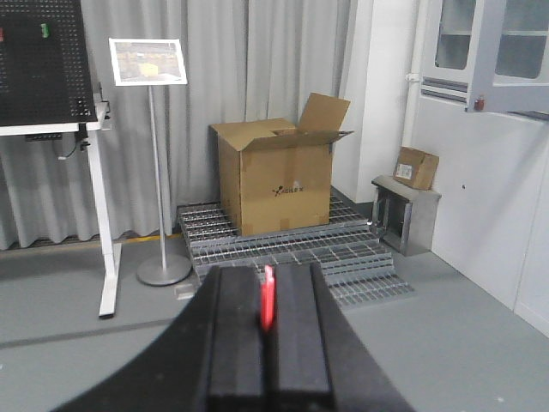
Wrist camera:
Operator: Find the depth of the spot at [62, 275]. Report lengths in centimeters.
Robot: Around 210.2 centimeters
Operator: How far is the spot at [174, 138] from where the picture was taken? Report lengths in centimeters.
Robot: Around 237.5 centimeters
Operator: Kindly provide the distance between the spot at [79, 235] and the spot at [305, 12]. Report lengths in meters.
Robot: Around 1.753 meters
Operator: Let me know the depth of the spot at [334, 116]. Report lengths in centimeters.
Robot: Around 211.8 centimeters
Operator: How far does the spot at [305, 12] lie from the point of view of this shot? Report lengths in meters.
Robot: Around 2.325 meters
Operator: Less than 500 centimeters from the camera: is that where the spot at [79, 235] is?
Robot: Yes
